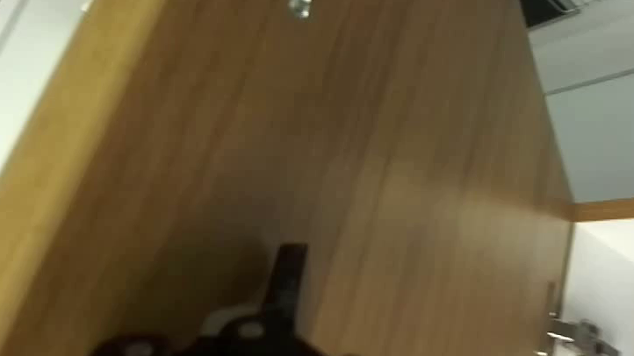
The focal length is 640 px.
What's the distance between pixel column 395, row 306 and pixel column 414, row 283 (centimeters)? Approximately 1.6cm.
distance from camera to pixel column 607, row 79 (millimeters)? Approximately 1010mm.
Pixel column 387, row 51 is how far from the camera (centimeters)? Approximately 20.1cm.
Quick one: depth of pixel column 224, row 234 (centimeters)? Approximately 13.9cm.
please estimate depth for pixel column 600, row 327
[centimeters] Approximately 48.1cm.
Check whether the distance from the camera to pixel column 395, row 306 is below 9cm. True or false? False.
